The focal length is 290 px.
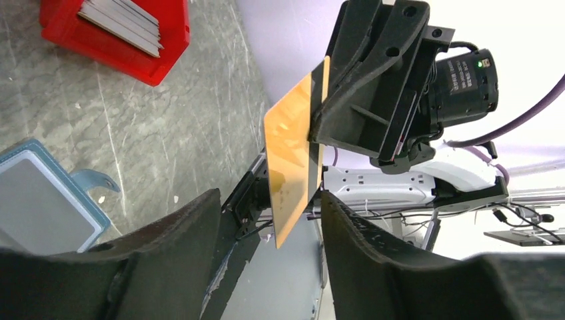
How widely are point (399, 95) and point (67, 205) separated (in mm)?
283

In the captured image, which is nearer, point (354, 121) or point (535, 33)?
point (354, 121)

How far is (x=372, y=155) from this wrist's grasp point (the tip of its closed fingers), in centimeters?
7.6

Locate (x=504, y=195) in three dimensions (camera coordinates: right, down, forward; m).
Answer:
(0.340, 0.051, 0.435)

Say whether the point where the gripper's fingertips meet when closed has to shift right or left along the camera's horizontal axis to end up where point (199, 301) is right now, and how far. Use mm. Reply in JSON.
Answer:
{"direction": "left", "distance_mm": 26}

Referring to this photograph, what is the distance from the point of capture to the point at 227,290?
0.459m

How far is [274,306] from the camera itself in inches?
24.21

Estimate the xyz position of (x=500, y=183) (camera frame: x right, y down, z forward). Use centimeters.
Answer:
(33.4, 3.3, 43.5)

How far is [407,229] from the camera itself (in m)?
0.912

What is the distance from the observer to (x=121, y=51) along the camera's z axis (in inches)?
11.23

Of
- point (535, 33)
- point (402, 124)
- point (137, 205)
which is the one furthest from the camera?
point (535, 33)

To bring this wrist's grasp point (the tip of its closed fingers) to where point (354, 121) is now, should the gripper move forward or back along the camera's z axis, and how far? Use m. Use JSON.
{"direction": "forward", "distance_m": 0.020}

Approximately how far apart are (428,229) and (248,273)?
0.493 metres

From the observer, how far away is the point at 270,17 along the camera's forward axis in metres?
0.698

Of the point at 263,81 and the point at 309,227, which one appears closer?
the point at 263,81

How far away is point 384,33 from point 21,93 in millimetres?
286

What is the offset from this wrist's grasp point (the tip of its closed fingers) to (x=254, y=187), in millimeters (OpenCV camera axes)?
(-49, 33, 425)

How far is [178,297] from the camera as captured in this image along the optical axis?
0.087m

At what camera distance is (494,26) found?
0.581m

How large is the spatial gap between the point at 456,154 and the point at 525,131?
1.400ft

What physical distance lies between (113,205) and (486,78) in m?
0.369

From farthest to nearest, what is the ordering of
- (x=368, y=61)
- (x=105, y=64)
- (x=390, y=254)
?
(x=105, y=64) → (x=368, y=61) → (x=390, y=254)

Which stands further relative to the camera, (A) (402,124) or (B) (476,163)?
(B) (476,163)

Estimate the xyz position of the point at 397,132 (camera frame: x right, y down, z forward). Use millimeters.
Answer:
(77, -20, 190)

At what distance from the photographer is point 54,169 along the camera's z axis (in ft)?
0.800

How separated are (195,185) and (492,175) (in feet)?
1.450

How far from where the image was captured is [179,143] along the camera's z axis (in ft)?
1.336
